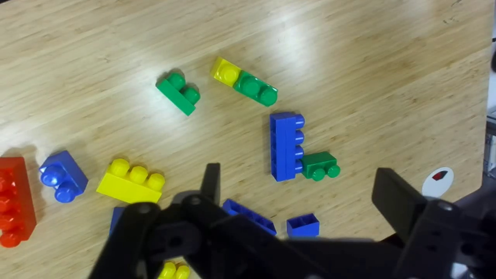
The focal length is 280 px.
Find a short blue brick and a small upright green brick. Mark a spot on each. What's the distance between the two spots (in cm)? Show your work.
Short blue brick: at (303, 228), depth ~ 61.7 cm
Small upright green brick: at (319, 166), depth ~ 52.9 cm
Difference across the image ~ 14.2 cm
Depth difference = 61.7 - 52.9 = 8.8 cm
Total distance = sqrt(difference across the image**2 + depth difference**2) = sqrt(14.2**2 + 8.8**2) = 16.7 cm
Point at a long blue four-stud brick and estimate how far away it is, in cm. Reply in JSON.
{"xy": [284, 147], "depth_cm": 51.0}
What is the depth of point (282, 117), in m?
0.50
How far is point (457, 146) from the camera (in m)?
0.70
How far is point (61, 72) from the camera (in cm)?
39.9
